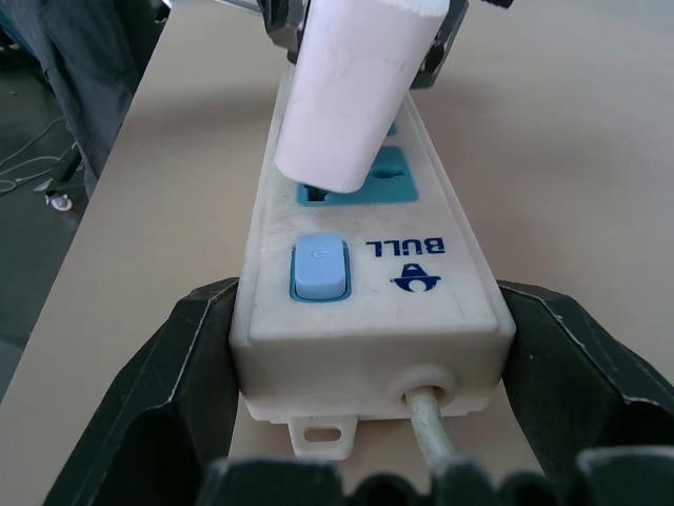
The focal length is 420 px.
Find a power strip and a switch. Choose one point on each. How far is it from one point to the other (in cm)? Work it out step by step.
Power strip: pixel (352, 326), depth ≈ 8.0 cm
Switch: pixel (319, 268), depth ≈ 8.8 cm
Offset in the image plane ≈ 1.3 cm
Depth offset = 8.8 − 8.0 = 0.8 cm
Total distance = √(offset in the image plane² + depth offset²) = √(1.3² + 0.8²) = 1.5 cm
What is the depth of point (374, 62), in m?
0.08
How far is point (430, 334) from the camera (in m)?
0.08
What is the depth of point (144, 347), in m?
0.07
